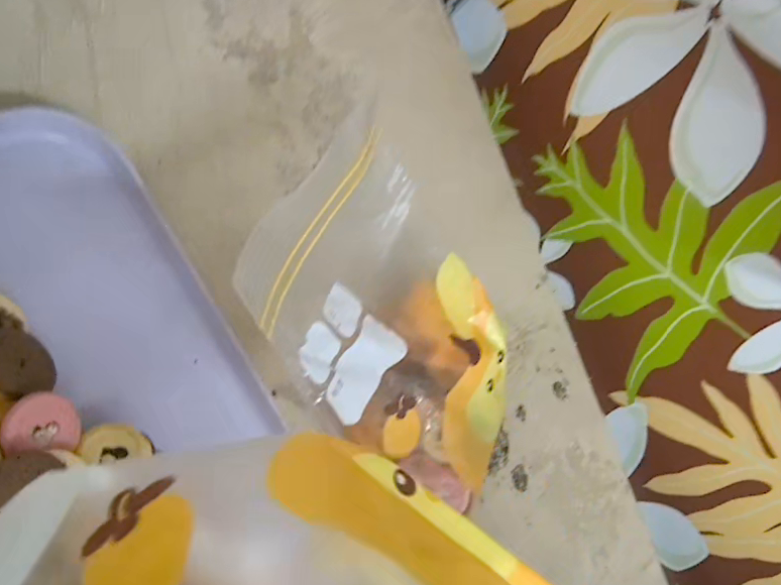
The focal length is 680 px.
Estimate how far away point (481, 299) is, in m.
0.419
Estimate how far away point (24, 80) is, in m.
0.319
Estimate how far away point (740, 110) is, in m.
0.533
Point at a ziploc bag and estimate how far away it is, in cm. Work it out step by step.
Location: (375, 316)
Edge pixels: (296, 189), (482, 483)
Size in pixels = √((482 - 296)² + (483 - 189)²) = 348 px
True size ≈ 19.0 cm
Depth = focal length · true size / size in pixels = 680 · 19.0 / 348 = 37.1 cm
